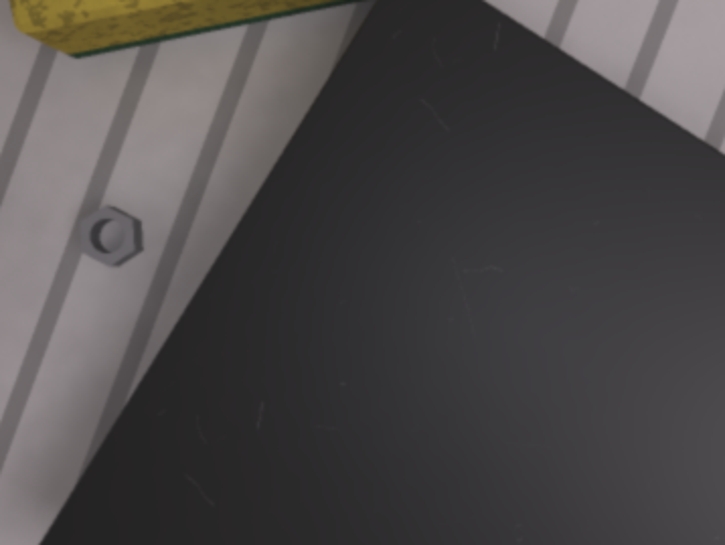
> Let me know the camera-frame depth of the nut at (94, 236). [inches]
13.7 inches
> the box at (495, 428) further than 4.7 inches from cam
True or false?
True
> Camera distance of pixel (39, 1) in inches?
12.4 inches
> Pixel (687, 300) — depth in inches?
11.3 inches
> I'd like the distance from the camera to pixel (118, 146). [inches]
13.9 inches
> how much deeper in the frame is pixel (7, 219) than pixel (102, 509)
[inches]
2.0 inches
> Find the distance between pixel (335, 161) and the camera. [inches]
11.8 inches
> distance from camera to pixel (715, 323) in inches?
11.2 inches
